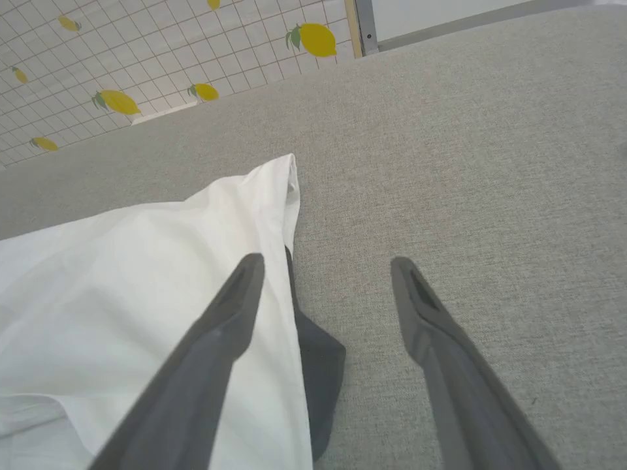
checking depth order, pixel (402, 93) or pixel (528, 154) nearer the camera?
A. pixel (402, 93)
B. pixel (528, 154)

B

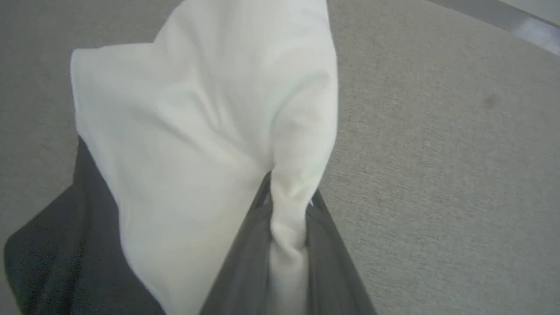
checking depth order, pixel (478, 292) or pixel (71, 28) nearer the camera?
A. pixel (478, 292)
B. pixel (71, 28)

A

